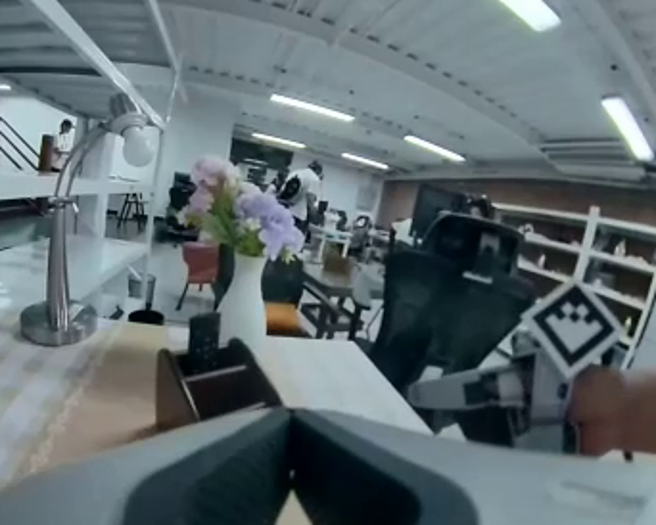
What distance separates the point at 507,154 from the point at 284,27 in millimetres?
4093

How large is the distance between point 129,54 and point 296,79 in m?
2.769

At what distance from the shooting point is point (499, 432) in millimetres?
222

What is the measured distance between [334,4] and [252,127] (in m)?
2.908

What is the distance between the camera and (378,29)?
2338mm

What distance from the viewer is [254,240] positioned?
16.82 inches

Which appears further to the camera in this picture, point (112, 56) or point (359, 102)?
point (359, 102)

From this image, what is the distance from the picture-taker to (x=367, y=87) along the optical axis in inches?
140.91

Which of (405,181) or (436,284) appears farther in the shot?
(405,181)

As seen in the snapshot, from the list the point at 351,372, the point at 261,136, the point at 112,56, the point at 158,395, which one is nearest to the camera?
the point at 158,395

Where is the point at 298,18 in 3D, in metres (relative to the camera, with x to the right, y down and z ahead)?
(-0.193, -2.258, 2.206)

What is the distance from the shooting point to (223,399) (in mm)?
294

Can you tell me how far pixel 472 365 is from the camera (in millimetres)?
997

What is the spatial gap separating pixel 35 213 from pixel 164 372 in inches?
186.16

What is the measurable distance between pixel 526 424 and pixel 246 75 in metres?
4.692

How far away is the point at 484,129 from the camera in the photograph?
3961mm

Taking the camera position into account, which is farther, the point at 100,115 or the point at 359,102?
the point at 359,102

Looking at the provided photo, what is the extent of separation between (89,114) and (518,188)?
5691 millimetres

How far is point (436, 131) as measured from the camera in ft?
14.899

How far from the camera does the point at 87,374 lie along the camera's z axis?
1.074 ft

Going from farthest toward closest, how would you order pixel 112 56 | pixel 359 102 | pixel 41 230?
pixel 359 102 → pixel 41 230 → pixel 112 56

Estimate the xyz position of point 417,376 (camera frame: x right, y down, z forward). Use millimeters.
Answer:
(324, 402, 988)

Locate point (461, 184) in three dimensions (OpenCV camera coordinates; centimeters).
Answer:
(248.9, -142.8, 518.7)
